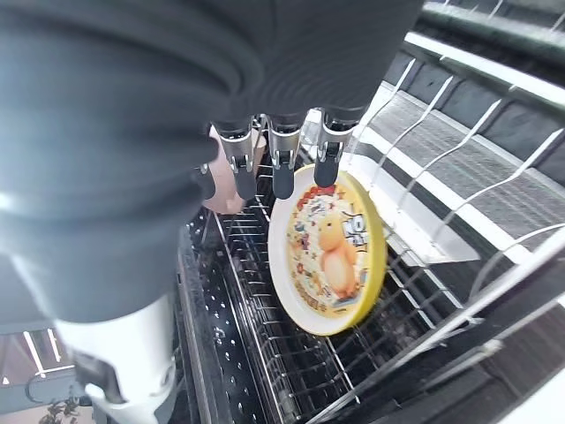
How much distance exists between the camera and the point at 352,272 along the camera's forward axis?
0.922 ft

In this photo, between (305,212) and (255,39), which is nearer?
(255,39)

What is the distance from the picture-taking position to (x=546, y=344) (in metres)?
0.213

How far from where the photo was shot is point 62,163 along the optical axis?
40 mm

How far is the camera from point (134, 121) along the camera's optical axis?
4.3 cm

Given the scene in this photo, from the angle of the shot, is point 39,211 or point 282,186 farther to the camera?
point 282,186

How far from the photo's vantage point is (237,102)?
0.202 feet

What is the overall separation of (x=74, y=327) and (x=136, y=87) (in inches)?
2.30

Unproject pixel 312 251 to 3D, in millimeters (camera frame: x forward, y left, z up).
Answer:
(341, -54, -31)

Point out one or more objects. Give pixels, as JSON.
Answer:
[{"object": "yellow plate", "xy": [332, 257]}]

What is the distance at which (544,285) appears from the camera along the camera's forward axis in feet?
0.487

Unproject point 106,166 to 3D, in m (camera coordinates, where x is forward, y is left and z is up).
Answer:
(0.043, 0.025, 0.009)

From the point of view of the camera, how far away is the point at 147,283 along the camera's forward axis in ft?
0.212

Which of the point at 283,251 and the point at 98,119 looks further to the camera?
the point at 283,251

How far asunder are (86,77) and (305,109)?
5.1cm

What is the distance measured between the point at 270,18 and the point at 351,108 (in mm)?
38

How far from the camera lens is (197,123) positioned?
0.175 ft

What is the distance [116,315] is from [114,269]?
0.016 m
